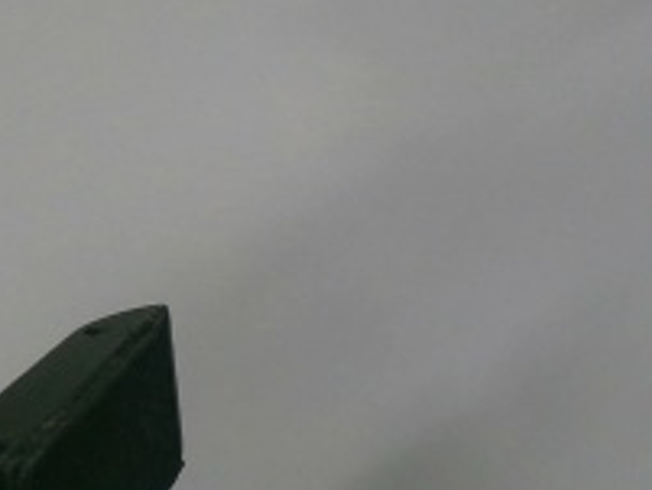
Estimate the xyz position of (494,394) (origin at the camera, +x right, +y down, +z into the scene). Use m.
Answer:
(0.038, 0.033, 0.153)

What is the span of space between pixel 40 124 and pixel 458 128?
0.13 m

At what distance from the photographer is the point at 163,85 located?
0.23 meters

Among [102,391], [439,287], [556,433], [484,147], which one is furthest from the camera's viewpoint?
[484,147]

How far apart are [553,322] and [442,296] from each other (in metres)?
0.03

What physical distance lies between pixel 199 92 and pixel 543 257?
118mm

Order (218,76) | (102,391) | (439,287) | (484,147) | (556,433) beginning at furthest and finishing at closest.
1. (218,76)
2. (484,147)
3. (439,287)
4. (556,433)
5. (102,391)

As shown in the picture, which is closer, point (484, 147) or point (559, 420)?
point (559, 420)

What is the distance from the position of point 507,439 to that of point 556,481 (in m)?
0.01

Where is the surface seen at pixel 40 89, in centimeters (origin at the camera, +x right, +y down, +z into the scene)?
(-8.9, -4.8, 23.5)

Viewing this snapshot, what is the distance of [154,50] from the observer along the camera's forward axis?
241mm

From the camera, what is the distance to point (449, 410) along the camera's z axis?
15.2 cm

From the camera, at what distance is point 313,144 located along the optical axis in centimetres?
20.7

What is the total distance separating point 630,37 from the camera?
22.0cm

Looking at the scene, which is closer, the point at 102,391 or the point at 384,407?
the point at 102,391

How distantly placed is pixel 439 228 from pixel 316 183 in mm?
37

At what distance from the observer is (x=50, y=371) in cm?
8.2

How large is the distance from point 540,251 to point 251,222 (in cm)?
7.6

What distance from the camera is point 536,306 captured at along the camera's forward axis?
0.543ft

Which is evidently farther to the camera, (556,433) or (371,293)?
(371,293)

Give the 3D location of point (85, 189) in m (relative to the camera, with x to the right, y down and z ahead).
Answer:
(-0.067, -0.015, 0.206)

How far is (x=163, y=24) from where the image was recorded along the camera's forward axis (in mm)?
249

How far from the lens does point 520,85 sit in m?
0.21
